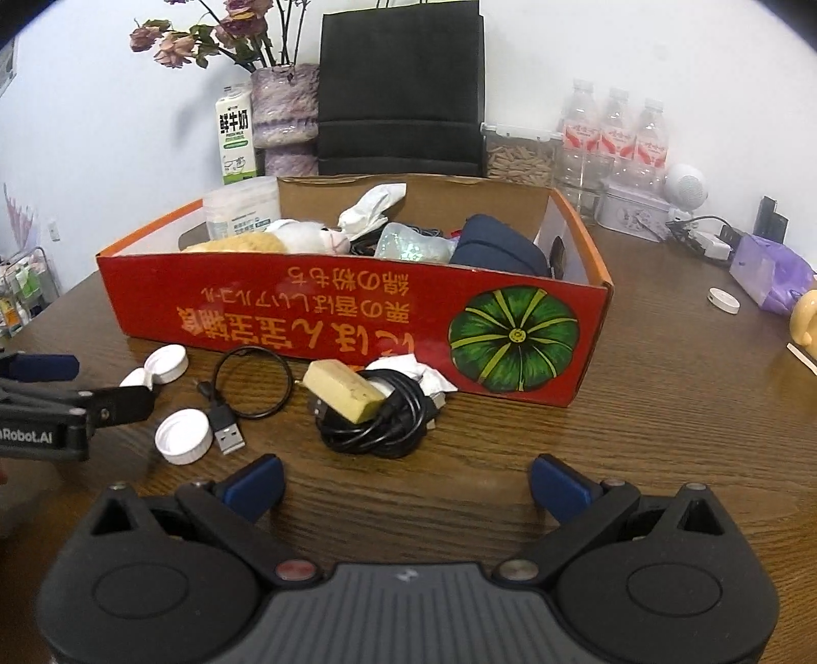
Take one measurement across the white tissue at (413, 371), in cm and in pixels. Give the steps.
Physical size: about 4.0 cm
Opposite edges: (381, 357), (456, 391)
Size in pixels = sqrt((456 - 381)^2 + (391 - 357)^2) = 82 px
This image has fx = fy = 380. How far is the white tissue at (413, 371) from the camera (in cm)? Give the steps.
Depth = focal length * physical size / size in pixels = 380 * 4.0 / 82 = 18.5 cm
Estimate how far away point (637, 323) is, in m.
0.260
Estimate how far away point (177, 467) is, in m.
0.154
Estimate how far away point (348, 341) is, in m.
0.190
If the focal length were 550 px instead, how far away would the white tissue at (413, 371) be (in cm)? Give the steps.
Depth = focal length * physical size / size in pixels = 550 * 4.0 / 82 = 26.8 cm
